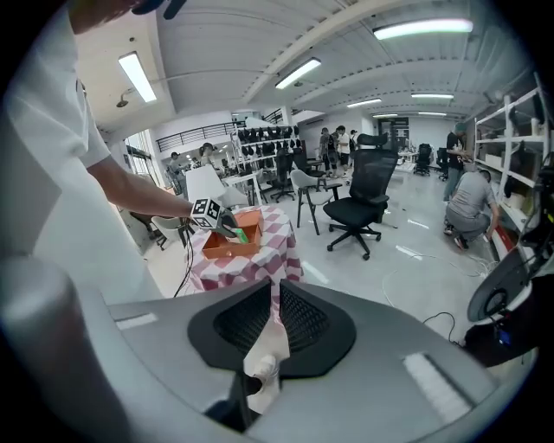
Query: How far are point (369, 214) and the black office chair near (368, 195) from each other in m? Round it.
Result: 0.3
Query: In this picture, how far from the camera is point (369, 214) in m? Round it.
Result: 1.1
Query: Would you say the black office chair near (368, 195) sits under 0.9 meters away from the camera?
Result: no
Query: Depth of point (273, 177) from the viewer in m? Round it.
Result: 2.9
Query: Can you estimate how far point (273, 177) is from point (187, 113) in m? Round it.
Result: 2.8
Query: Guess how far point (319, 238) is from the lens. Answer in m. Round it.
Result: 1.6
